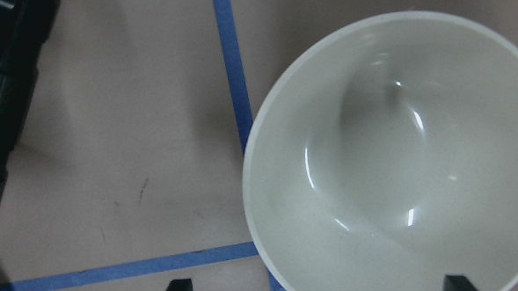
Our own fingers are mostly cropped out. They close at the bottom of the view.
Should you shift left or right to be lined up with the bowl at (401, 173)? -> Right.
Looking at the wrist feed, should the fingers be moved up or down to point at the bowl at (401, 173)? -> Up.
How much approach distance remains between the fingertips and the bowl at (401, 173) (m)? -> 0.099 m.
